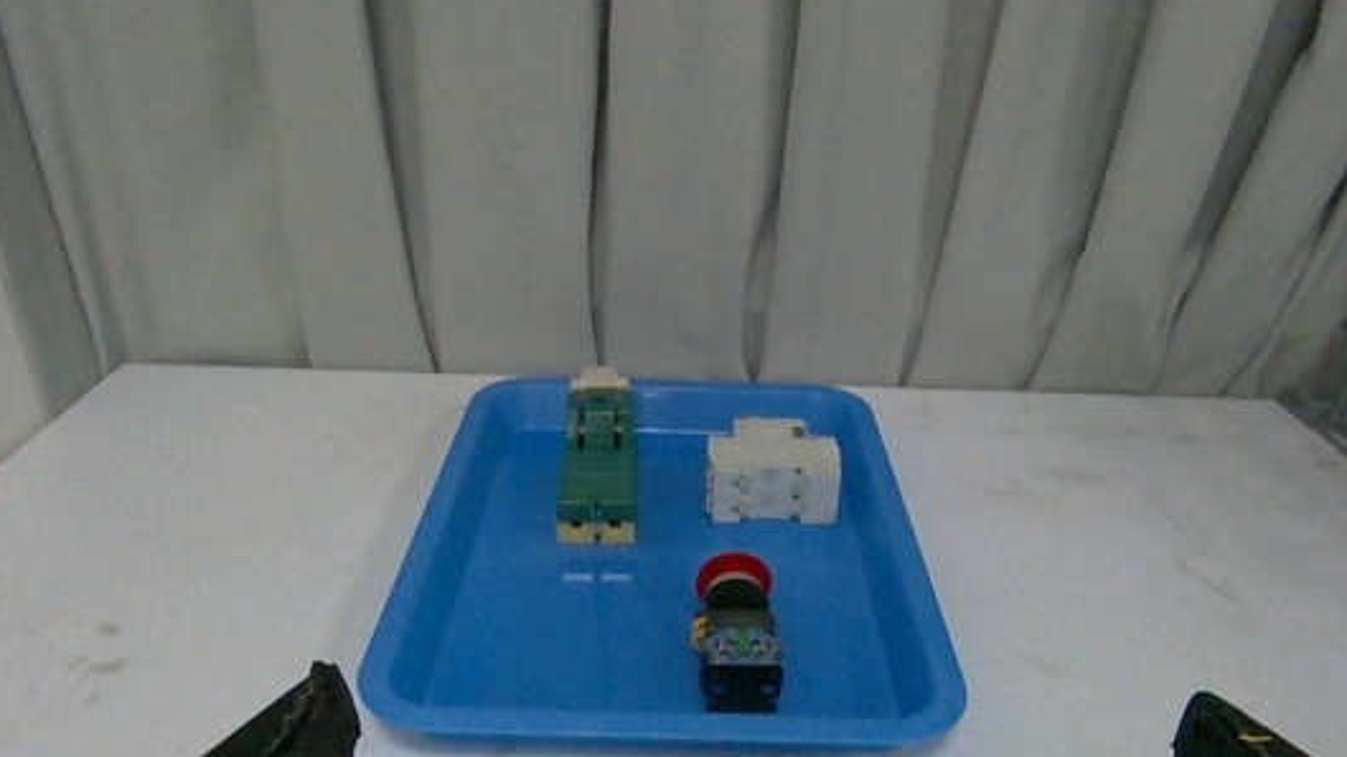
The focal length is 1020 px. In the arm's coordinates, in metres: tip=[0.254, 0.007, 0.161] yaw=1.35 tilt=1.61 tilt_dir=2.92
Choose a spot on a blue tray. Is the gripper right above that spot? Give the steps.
Blue tray: pixel (514, 633)
Going straight down, the gripper lands: below the image
Error right in the image ≈ -0.074 m
Error up in the image ≈ 0.333 m
Image right, in the arm's axes = (cos(yaw), sin(yaw)) = (cos(1.35), sin(1.35)) = (0.219, 0.976)
Image up, in the arm's axes = (-sin(yaw), cos(yaw)) = (-0.976, 0.219)
Move = error right × image right + error up × image up = -0.074 × (0.219, 0.976) + 0.333 × (-0.976, 0.219) = (-0.341, 0.001) m
Target = tip + move = (0.254, 0.007) + (-0.341, 0.001) = (-0.087, 0.008) m
Distance to move = √((-0.341)² + 0.001²) = 0.341 m
Lined up (within 0.02 m)? 0.341 ≥ 0.02, so no
